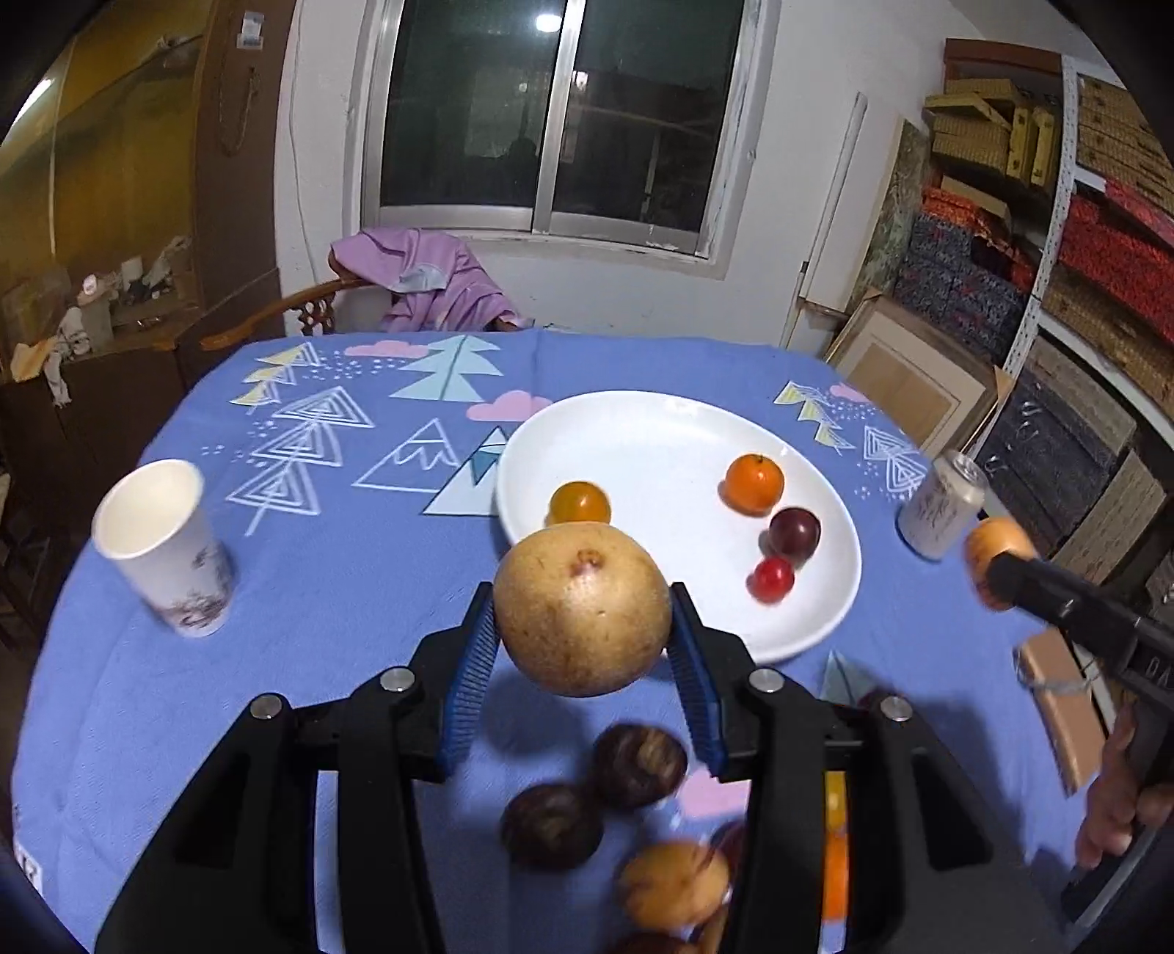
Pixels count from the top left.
Q: To focus on the dark round fruit located at (552,826) instead of the tan fruit located at (580,601), should a photographer set the lens nearer or farther?
A) nearer
B) farther
A: B) farther
Q: If a loop walks image rows from top to bottom, which of the dark round fruit located at (552,826) or the tan fruit located at (580,601) does it hit last?
A) the tan fruit
B) the dark round fruit
A: B) the dark round fruit
Q: To bring the camera into contact with one of the tan fruit located at (580,601) or the dark round fruit located at (552,826), which needs more travel?
A) the dark round fruit
B) the tan fruit
A: A) the dark round fruit
